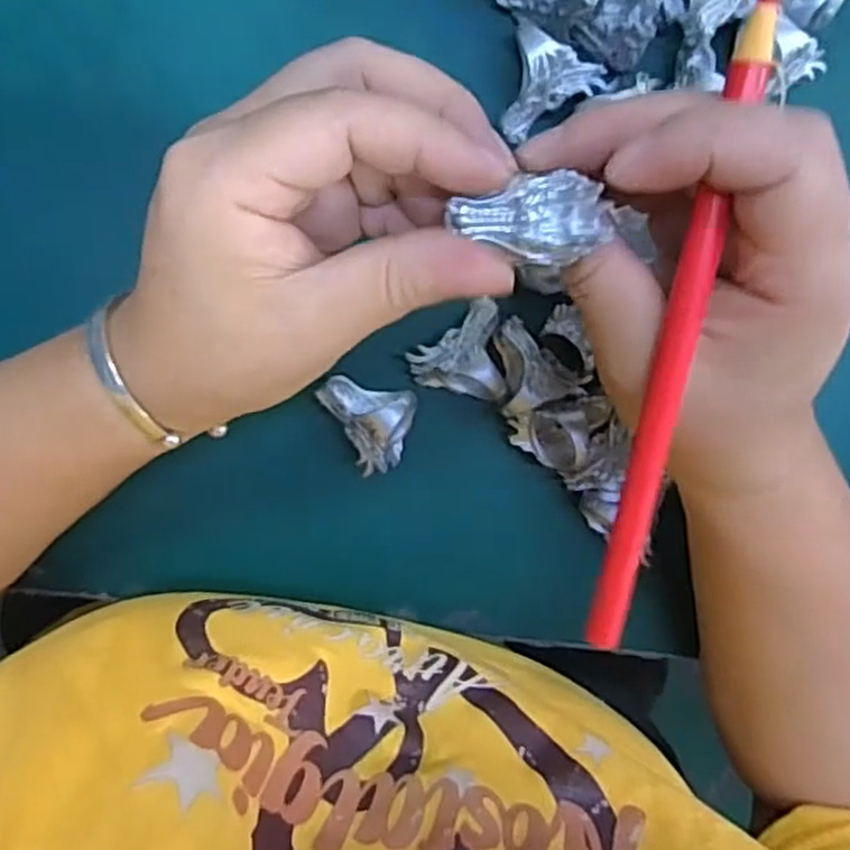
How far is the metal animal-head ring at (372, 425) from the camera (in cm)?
29.7
